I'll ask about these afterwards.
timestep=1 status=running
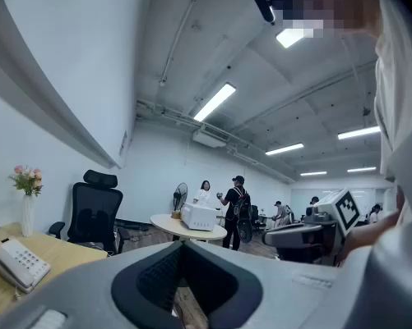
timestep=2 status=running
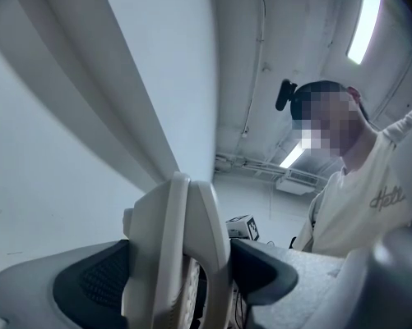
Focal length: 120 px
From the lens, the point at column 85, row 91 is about 23 centimeters away.
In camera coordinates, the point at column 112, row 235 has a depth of 38 centimeters.
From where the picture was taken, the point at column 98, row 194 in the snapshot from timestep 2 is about 33 centimeters away.
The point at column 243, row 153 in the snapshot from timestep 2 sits 310 centimeters from the camera.
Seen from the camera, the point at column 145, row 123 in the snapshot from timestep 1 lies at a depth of 343 centimeters.
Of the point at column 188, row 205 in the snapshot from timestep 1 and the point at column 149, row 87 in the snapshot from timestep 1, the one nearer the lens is the point at column 188, row 205 in the snapshot from timestep 1.
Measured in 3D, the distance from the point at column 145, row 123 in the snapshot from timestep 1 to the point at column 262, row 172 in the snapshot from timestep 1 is 503 centimeters.
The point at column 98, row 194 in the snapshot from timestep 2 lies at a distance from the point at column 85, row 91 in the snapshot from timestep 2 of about 34 centimeters.
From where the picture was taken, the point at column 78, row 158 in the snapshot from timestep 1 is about 92 centimeters away.
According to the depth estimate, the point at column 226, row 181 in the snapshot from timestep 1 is 445 centimeters from the camera.
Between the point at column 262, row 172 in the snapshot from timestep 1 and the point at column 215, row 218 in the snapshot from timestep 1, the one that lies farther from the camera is the point at column 262, row 172 in the snapshot from timestep 1.
